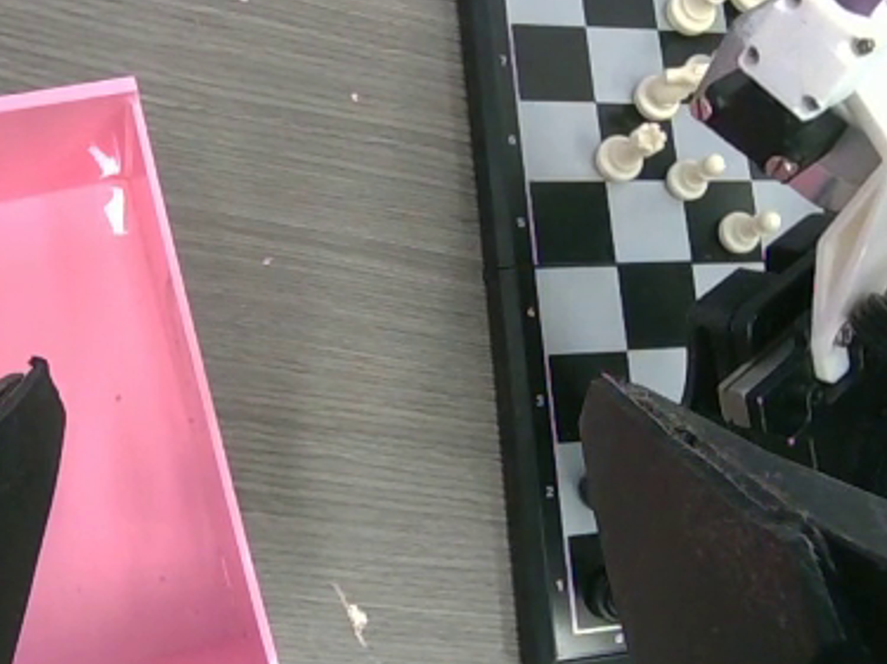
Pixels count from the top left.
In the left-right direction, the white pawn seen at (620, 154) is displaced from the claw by 10.6 cm right.
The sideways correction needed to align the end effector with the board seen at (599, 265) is 9.7 cm right.
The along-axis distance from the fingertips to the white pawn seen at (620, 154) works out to 17.5 cm.
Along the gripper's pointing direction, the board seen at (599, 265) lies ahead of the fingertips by 14.2 cm.
